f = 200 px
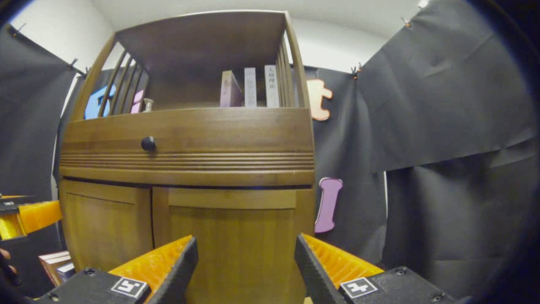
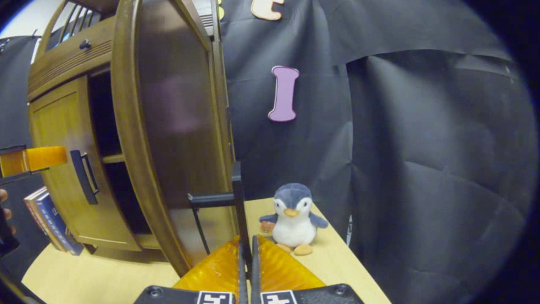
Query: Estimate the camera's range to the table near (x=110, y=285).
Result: 252 mm or so.
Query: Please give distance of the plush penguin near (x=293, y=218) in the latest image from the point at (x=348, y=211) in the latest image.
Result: 629 mm or so.
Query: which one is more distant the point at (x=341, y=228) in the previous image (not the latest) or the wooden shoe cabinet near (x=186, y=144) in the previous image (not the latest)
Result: The point at (x=341, y=228) in the previous image (not the latest) is further.
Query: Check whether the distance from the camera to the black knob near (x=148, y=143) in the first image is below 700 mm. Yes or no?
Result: Yes.
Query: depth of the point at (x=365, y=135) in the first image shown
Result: It's roughly 991 mm from the lens.
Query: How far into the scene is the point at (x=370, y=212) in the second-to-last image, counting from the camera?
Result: Roughly 878 mm.
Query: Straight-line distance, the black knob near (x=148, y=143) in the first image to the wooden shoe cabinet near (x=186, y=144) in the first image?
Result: Roughly 71 mm in a straight line.
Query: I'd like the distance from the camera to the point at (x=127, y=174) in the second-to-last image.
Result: It's 281 mm away.
